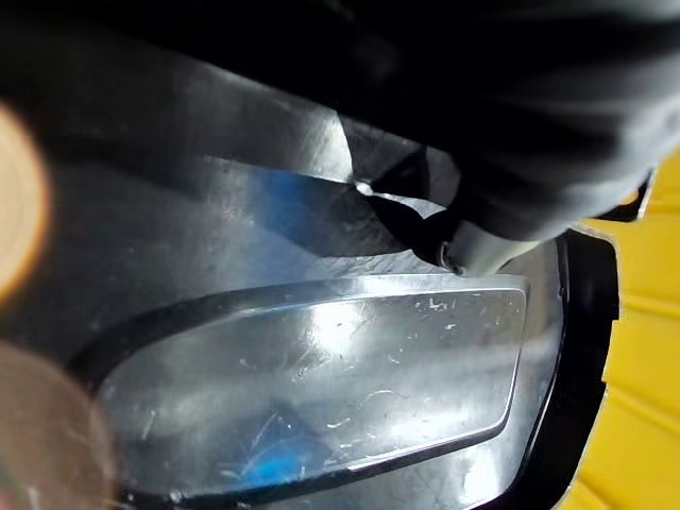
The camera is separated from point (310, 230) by 9 cm.
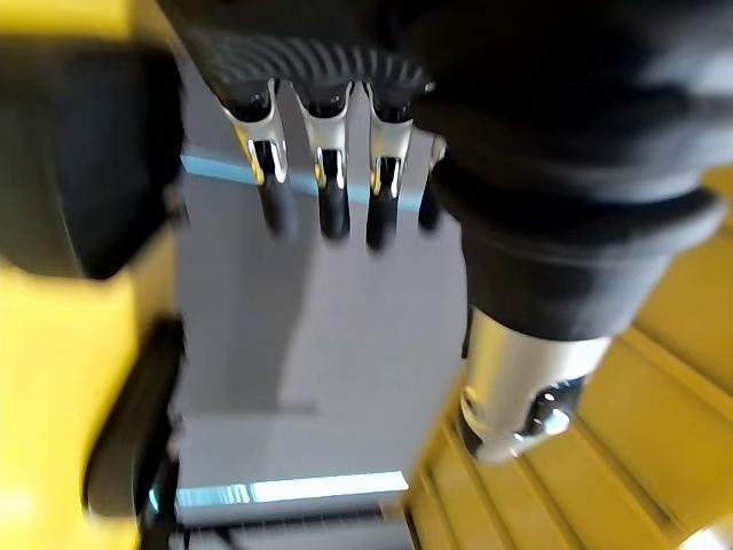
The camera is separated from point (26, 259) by 16 cm.
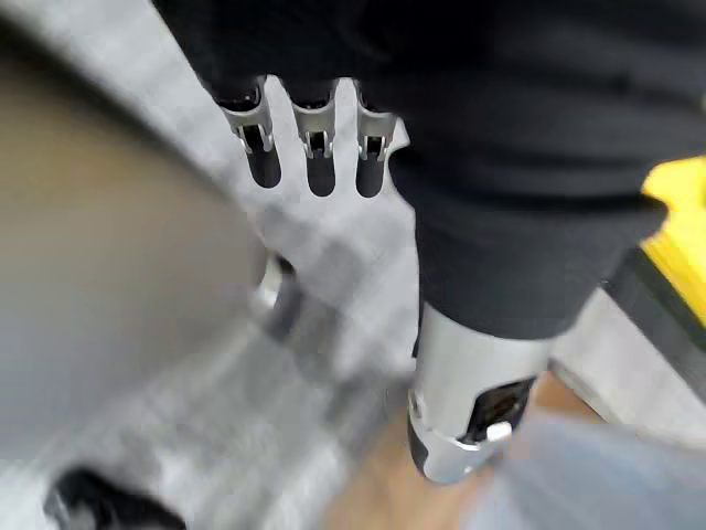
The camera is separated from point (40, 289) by 12 cm.
